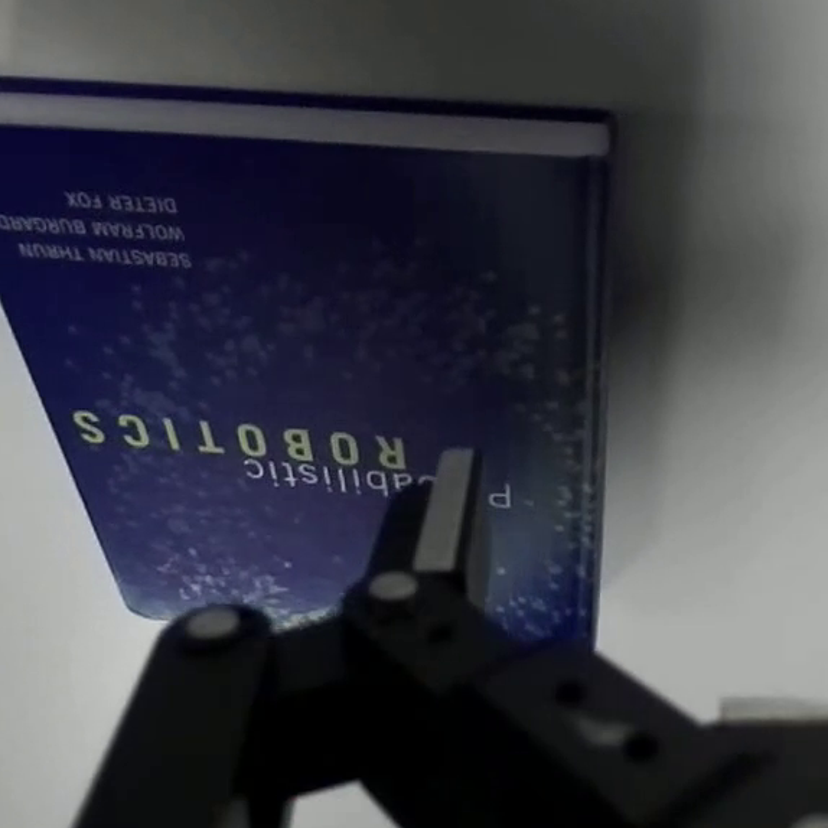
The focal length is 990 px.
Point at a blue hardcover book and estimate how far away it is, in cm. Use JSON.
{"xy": [297, 267], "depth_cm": 31.8}
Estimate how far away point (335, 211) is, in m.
0.303
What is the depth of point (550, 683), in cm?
9.2
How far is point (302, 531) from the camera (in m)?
0.393
